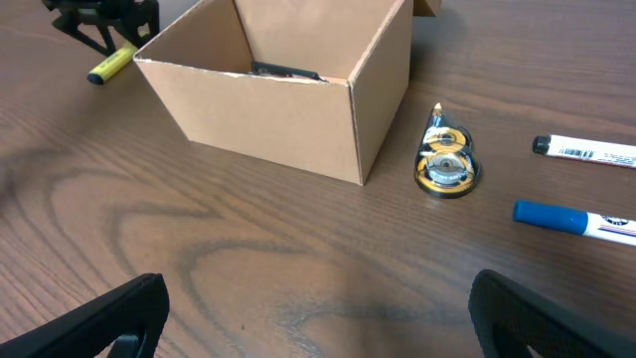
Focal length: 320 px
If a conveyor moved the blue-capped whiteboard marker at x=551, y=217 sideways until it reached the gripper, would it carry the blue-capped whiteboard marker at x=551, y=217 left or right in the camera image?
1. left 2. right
1
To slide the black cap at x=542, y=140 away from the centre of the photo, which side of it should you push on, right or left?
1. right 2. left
2
